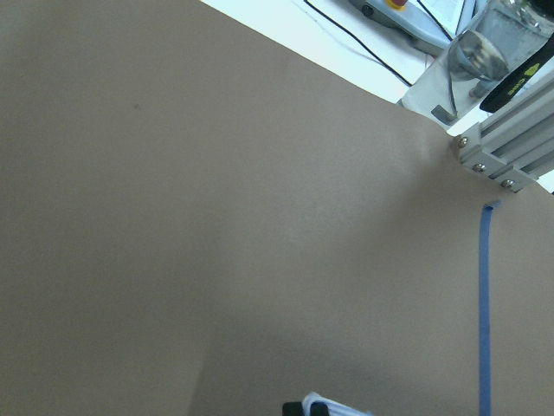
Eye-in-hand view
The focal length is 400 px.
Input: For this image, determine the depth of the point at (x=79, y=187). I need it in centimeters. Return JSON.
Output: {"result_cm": 21.7}
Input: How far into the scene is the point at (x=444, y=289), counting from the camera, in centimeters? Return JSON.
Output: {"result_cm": 28.7}
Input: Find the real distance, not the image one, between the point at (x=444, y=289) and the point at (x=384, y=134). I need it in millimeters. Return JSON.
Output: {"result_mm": 130}
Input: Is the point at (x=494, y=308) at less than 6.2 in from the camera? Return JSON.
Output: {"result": false}
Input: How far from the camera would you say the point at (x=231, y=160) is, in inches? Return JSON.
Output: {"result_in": 10.3}
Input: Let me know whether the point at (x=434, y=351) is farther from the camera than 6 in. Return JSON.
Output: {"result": true}
